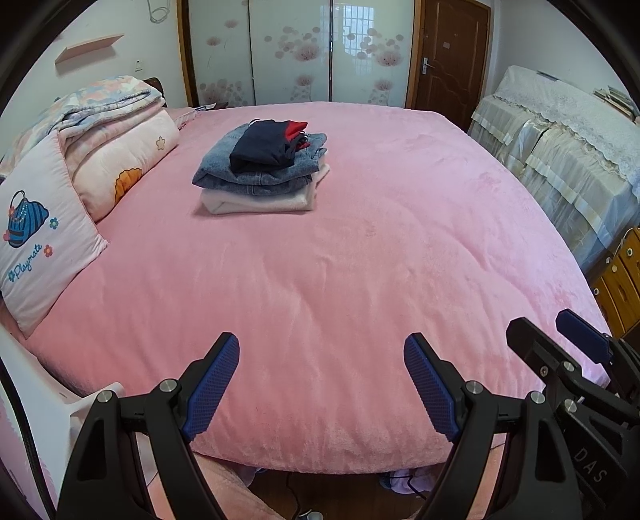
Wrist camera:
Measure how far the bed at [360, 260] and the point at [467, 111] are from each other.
about 305.9 cm

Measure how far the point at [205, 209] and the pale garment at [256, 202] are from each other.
about 13.9 cm

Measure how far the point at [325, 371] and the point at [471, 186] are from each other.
about 66.8 cm

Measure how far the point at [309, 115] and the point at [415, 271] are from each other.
about 105.6 cm

